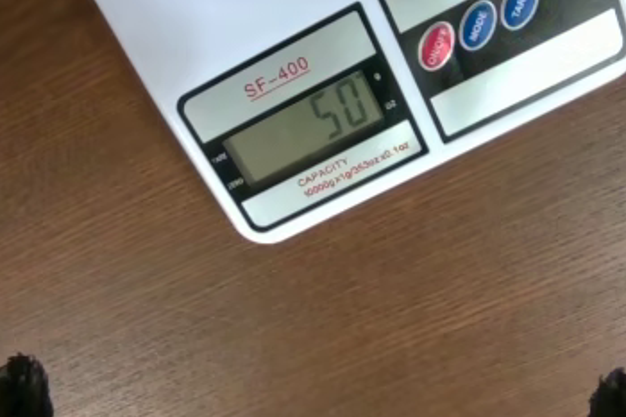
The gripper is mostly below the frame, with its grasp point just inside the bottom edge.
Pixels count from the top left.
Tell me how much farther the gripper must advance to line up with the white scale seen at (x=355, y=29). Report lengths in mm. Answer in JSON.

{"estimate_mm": 119}

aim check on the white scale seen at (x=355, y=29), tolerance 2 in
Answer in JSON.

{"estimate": true}

